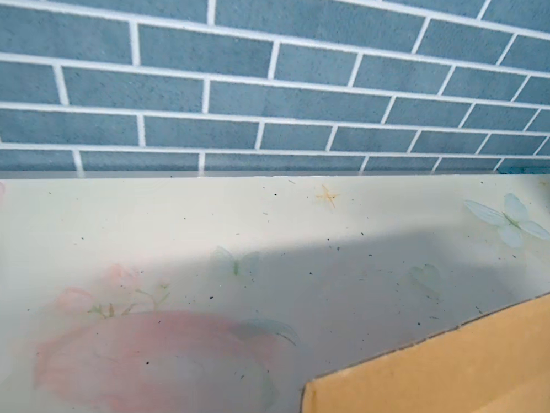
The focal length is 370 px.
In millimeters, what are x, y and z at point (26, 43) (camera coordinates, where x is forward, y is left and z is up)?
(326, 200, 122)

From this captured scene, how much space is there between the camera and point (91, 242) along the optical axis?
1.084 feet

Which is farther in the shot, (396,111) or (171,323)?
(396,111)

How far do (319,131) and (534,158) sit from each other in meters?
0.410

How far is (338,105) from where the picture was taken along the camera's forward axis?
43.7 cm

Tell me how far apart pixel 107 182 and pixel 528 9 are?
0.485 m

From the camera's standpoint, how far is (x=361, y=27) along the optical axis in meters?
0.380

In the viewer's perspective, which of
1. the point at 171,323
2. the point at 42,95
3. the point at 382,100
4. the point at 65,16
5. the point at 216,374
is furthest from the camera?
the point at 382,100

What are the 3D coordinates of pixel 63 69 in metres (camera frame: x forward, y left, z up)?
(0.345, 0.182, 0.110)

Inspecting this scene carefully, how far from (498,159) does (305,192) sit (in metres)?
0.367

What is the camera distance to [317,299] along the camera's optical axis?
324 millimetres

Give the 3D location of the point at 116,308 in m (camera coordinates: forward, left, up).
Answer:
(0.291, 0.121, -0.075)

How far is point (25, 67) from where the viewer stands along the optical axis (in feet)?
1.108

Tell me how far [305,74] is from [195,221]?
7.24 inches

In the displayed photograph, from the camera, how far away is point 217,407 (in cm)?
24.6

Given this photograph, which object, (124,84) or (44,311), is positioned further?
(124,84)

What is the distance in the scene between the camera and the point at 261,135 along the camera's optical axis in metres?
0.439

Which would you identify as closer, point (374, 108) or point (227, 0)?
point (227, 0)

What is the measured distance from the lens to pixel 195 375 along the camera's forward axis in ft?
0.850

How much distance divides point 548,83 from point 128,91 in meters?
0.531

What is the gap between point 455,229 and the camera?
43.2 cm

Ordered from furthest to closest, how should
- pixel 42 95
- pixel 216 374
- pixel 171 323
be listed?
pixel 42 95 > pixel 171 323 > pixel 216 374

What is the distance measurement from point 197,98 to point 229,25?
0.075 meters
